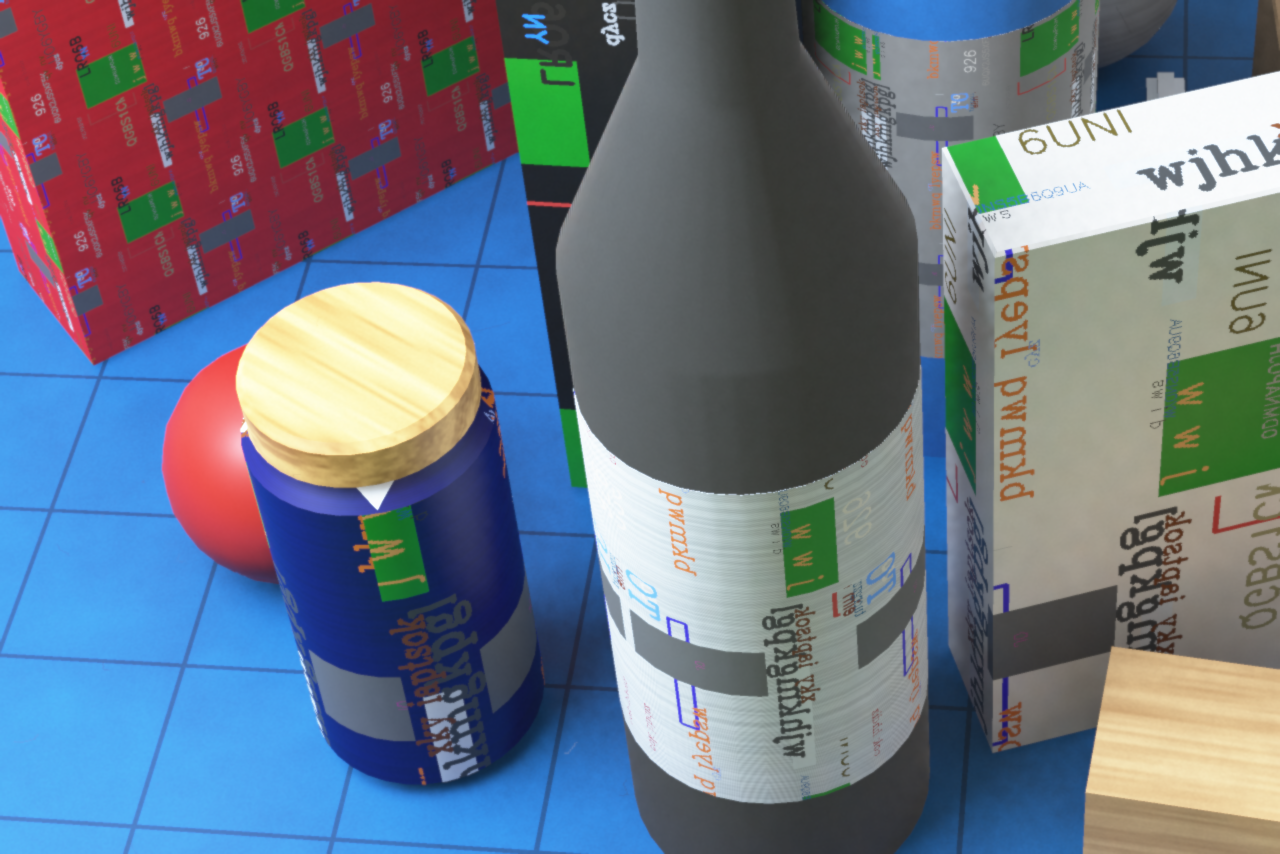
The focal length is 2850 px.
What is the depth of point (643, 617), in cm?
64.4
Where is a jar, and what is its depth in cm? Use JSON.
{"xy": [392, 530], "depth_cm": 66.1}
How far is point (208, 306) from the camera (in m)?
0.868
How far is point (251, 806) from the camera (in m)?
0.739
